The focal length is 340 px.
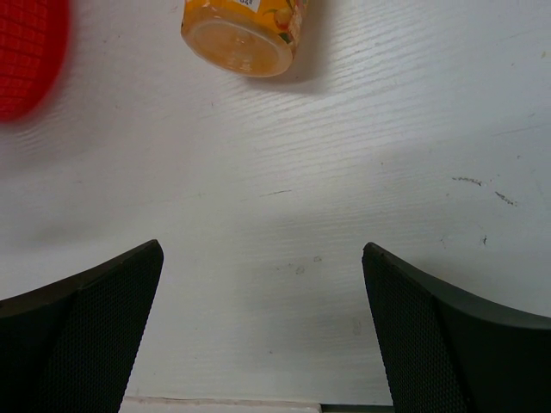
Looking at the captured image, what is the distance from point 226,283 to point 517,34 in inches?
9.16

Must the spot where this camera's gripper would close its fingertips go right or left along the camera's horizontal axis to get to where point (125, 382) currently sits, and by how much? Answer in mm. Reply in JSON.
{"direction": "left", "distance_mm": 46}

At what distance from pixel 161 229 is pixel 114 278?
6.29 inches

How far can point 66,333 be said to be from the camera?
8.3 cm

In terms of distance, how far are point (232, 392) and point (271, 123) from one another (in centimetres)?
20.8

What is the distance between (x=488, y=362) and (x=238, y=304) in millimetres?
205

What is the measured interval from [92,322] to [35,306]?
0.066 feet

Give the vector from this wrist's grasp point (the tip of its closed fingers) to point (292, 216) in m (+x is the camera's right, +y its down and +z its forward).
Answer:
(0.017, -0.013, 0.079)

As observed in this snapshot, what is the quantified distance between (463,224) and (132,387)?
0.298 metres

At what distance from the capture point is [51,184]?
0.291 meters

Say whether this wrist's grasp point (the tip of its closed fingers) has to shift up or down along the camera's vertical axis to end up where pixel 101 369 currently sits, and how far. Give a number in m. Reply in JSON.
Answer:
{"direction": "down", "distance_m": 0.030}

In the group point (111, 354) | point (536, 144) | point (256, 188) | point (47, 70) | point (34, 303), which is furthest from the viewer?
point (47, 70)

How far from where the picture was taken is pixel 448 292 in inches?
3.55

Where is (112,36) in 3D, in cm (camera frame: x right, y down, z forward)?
(-12.3, -13.2, 25.0)

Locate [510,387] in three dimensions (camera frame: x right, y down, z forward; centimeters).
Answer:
(4.2, 3.1, 6.0)

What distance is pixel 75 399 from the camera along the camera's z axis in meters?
0.087

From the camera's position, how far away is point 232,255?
246mm

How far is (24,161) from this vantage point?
11.67 inches

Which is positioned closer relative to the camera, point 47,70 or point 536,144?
point 536,144

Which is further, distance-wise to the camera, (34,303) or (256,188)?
(256,188)

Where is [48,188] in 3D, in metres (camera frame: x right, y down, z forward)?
(-0.199, -0.020, 0.292)

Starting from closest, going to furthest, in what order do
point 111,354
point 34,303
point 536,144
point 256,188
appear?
point 34,303, point 111,354, point 536,144, point 256,188

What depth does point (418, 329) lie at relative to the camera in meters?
0.092

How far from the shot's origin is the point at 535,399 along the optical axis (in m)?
0.056

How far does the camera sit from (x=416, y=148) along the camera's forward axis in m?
0.199

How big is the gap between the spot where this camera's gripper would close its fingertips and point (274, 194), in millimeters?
85
